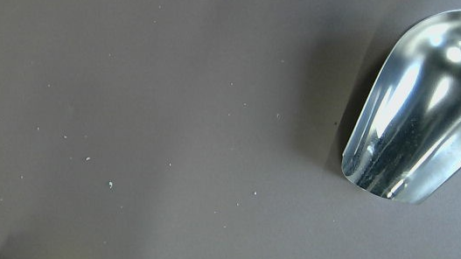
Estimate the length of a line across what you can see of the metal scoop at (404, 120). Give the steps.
Physical span ≈ 12.4 cm
Opposite edges: (404, 35), (404, 201)
Apparent span = 201 - 35 = 166 px
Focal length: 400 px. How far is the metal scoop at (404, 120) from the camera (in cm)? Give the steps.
Distance from the camera = focal length · physical span / apparent span = 400 · 12.4 / 166 = 29.9 cm
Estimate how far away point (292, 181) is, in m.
0.32
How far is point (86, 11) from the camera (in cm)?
32.0
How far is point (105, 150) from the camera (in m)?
0.32
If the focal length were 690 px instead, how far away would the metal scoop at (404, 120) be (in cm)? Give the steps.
Distance from the camera = focal length · physical span / apparent span = 690 · 12.4 / 166 = 51.5 cm
